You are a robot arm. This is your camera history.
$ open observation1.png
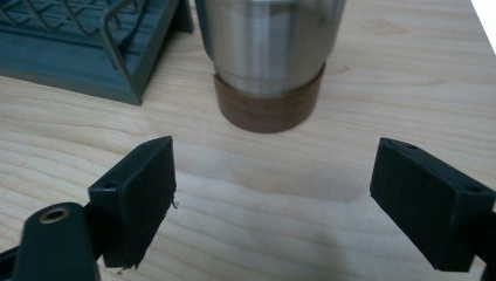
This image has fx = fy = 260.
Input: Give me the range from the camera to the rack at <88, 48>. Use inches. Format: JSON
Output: {"answer_in": 7.2}
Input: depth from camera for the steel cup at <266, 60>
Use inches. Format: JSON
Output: {"answer_in": 4.5}
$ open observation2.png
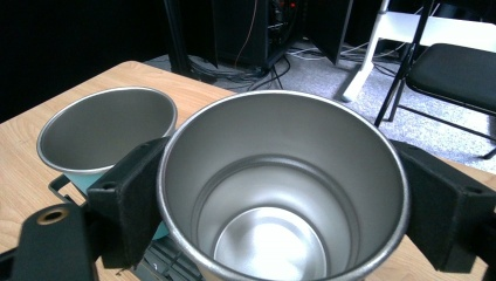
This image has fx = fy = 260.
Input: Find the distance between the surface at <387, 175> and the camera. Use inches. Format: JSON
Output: {"answer_in": 3.3}
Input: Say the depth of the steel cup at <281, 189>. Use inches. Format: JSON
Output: {"answer_in": 5.0}
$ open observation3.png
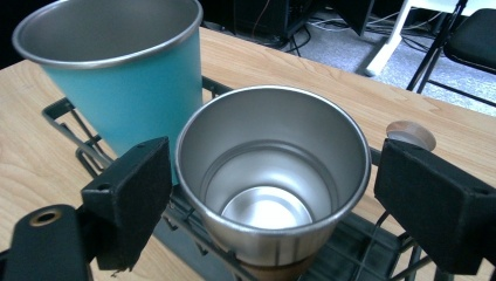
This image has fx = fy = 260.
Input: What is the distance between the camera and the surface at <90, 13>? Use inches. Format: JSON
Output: {"answer_in": 5.8}
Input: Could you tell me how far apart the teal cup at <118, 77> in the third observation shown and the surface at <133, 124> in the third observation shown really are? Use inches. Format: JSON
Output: {"answer_in": 1.3}
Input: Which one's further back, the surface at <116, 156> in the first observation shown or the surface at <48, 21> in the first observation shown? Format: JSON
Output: {"answer": "surface at <48, 21> in the first observation shown"}
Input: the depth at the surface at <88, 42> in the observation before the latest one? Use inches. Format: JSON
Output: {"answer_in": 50.8}
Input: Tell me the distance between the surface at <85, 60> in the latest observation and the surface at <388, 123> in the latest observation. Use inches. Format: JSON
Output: {"answer_in": 11.7}
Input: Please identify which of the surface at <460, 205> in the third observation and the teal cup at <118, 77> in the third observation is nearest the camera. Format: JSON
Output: {"answer": "surface at <460, 205> in the third observation"}
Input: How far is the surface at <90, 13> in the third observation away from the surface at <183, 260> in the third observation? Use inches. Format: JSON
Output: {"answer_in": 6.8}
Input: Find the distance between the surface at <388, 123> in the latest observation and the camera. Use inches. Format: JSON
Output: {"answer_in": 11.5}
